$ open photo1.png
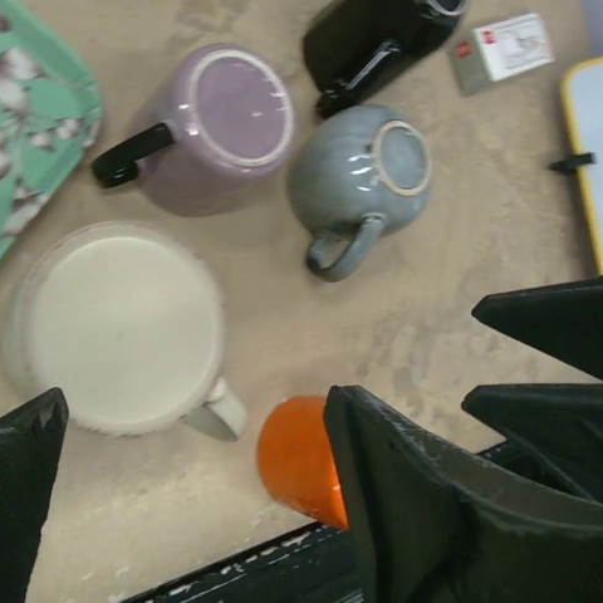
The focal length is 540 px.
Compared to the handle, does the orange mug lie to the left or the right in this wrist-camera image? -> Right
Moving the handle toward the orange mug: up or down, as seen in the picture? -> Down
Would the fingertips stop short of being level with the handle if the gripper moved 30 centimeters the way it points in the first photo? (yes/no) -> No
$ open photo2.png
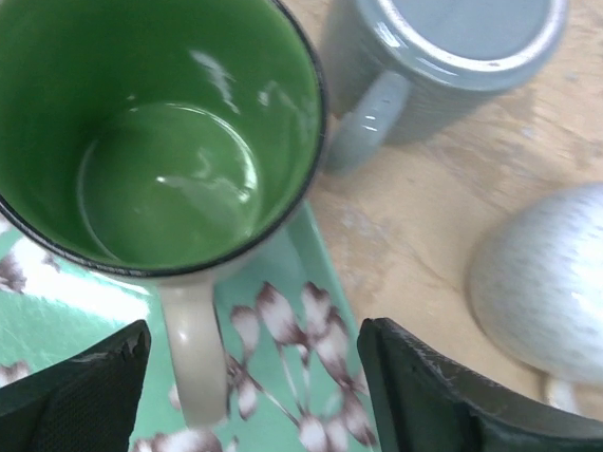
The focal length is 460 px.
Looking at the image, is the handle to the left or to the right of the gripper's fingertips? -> Left
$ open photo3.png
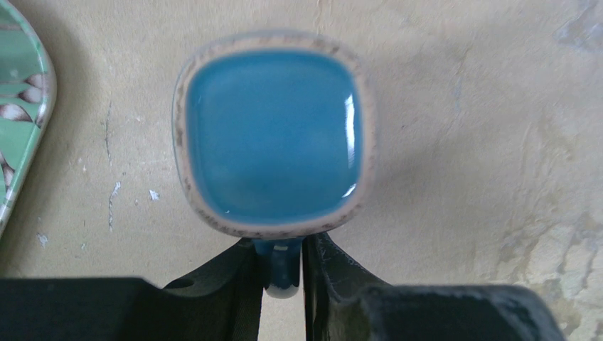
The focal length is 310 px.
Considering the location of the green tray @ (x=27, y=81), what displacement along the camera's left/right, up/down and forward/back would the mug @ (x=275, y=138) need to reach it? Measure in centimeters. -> Left: 14.0 centimeters, up: 4.0 centimeters, forward: 7.7 centimeters
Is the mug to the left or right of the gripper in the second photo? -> Right
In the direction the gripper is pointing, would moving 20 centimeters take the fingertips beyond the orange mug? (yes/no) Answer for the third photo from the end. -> Yes
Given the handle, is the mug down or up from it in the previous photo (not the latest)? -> Up
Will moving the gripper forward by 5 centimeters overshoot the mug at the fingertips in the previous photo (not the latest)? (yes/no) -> No
